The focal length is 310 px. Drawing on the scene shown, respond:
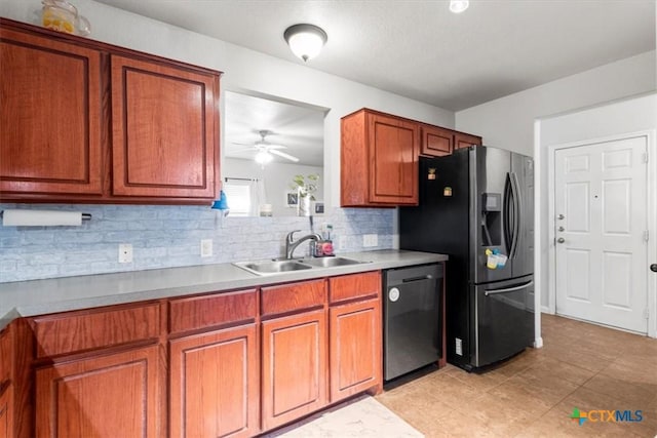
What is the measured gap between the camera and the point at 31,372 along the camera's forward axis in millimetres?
1189

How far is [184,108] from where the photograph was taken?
1801 millimetres

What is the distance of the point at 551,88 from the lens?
2949 millimetres

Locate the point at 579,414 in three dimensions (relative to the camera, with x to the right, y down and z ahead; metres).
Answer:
(1.56, 1.22, 1.96)

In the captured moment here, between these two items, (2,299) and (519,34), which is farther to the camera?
(519,34)

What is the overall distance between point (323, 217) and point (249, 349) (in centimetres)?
134

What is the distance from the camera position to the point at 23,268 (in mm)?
1631

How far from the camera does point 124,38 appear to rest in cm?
193

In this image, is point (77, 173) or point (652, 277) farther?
point (652, 277)

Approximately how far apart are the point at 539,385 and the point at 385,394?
3.78ft

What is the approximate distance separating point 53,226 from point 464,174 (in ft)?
8.88

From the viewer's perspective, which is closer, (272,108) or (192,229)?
(192,229)

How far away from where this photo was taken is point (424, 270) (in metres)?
2.42

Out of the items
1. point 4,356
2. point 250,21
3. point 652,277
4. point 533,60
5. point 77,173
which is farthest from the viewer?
point 652,277

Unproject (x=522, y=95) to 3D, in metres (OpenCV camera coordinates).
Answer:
(1.95, -1.24, 3.16)

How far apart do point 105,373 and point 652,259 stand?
4519mm

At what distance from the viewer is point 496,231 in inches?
102

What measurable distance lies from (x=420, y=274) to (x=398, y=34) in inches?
68.7

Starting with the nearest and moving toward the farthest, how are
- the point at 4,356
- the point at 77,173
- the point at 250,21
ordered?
1. the point at 4,356
2. the point at 77,173
3. the point at 250,21

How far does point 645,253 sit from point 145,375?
4392mm

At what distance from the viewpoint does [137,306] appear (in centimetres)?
139

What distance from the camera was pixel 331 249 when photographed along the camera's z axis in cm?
257

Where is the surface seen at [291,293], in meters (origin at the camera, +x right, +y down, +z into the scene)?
(-0.22, 0.43, 1.80)
